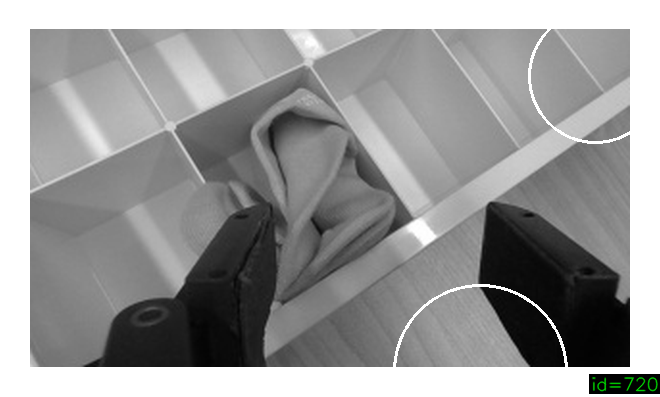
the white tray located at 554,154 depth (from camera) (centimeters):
14
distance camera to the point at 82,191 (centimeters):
15
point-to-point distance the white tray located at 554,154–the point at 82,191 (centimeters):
17
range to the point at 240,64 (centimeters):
22
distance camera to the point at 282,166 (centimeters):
14
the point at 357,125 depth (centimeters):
22
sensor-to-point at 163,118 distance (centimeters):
15
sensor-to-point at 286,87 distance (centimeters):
17
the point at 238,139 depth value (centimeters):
19
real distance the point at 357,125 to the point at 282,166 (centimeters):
9
